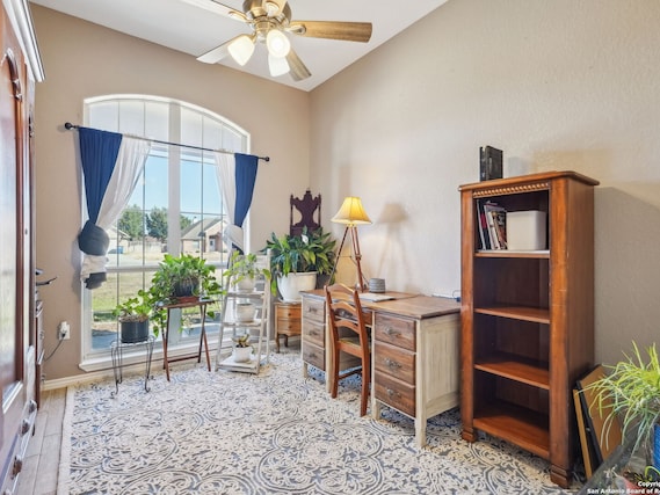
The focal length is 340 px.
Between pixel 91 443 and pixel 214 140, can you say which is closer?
pixel 91 443

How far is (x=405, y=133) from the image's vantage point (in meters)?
3.11

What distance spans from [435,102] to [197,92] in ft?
7.87

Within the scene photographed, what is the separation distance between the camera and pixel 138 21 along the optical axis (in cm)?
288

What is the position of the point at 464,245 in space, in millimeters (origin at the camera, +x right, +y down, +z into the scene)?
(840, -15, 2157)

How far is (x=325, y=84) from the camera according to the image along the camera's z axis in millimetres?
4048

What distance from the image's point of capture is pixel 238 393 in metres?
2.73

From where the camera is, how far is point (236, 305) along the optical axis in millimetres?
3388

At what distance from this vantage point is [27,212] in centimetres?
142

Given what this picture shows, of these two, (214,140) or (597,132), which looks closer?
(597,132)

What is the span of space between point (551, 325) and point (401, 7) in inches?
104

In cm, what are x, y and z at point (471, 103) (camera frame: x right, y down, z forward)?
(107, -110, 262)

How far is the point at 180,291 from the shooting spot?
3.02 m

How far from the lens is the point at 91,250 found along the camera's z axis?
9.36ft

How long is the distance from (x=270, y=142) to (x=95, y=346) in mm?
2821

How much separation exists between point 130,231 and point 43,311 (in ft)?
3.14

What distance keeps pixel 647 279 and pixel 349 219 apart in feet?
6.48

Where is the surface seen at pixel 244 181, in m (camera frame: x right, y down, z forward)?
(-0.98, -0.75, 3.77)

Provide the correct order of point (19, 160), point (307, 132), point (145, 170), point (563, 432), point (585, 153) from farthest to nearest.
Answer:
point (307, 132) → point (145, 170) → point (585, 153) → point (563, 432) → point (19, 160)

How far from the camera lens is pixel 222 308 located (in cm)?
356

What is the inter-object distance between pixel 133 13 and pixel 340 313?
10.0 ft

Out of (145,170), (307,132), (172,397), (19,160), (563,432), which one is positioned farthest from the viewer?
(307,132)

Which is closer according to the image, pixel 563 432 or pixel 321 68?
pixel 563 432
